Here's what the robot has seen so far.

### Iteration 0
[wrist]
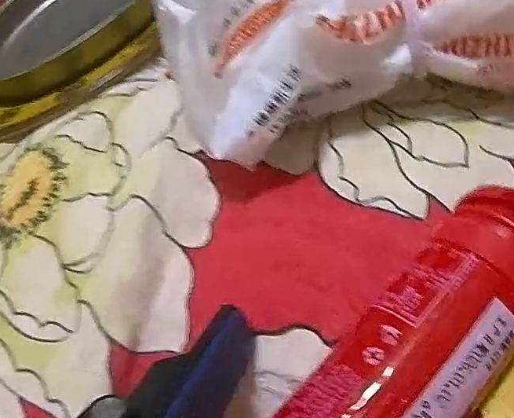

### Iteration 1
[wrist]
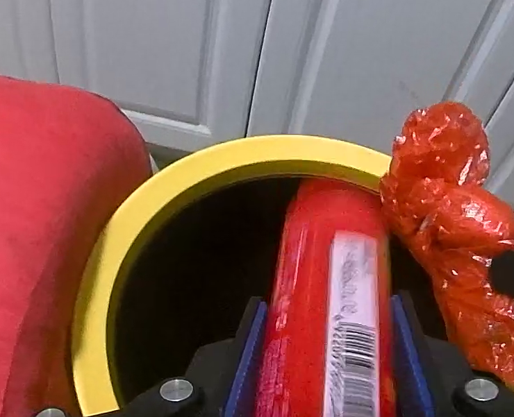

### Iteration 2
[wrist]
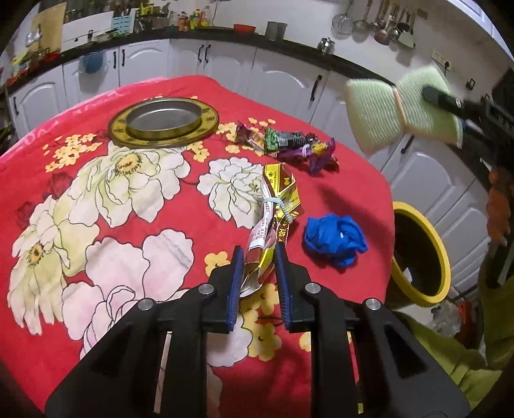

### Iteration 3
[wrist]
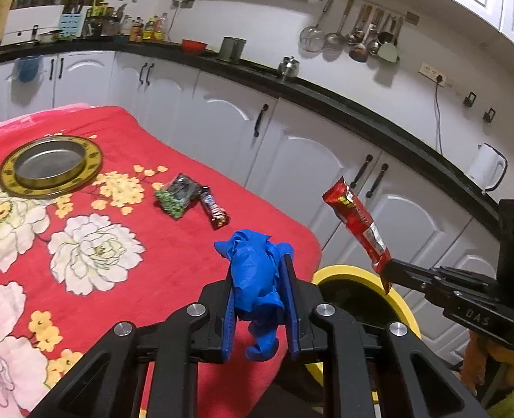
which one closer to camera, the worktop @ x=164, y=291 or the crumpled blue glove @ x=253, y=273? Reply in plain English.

Of the worktop @ x=164, y=291 and the crumpled blue glove @ x=253, y=273, the lower depth value goes to the crumpled blue glove.

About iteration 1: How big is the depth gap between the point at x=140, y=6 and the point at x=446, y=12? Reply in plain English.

The depth gap between the point at x=446, y=12 and the farther point at x=140, y=6 is 3.9 inches.

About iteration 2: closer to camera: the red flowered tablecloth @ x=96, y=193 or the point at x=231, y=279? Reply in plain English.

Looking at the red flowered tablecloth @ x=96, y=193 and the point at x=231, y=279, the camera sits closer to the point at x=231, y=279.

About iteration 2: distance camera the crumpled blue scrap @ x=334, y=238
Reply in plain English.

The crumpled blue scrap @ x=334, y=238 appears at a camera distance of 6.7 inches.

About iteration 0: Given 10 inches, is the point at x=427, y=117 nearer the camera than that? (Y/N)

Y

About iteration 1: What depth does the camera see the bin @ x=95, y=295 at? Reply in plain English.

Looking through the camera, the bin @ x=95, y=295 is about 7.6 inches away.

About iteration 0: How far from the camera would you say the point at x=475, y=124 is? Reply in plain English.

Looking through the camera, the point at x=475, y=124 is about 5.2 inches away.

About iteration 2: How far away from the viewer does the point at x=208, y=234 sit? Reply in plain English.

The point at x=208, y=234 has a depth from the camera of 7.0 inches.

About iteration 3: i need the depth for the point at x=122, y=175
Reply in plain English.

Measured from the camera, the point at x=122, y=175 is 12.6 inches away.

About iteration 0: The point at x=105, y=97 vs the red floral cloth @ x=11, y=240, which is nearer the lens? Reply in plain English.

Between the red floral cloth @ x=11, y=240 and the point at x=105, y=97, the nearer to the camera turns out to be the red floral cloth @ x=11, y=240.

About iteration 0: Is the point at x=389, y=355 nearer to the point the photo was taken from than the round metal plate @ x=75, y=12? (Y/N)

Y

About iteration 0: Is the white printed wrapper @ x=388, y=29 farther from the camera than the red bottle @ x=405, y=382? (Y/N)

Y

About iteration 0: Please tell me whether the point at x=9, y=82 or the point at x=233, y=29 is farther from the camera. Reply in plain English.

In terms of distance to the camera, between the point at x=9, y=82 and the point at x=233, y=29 the larger belongs to the point at x=9, y=82.

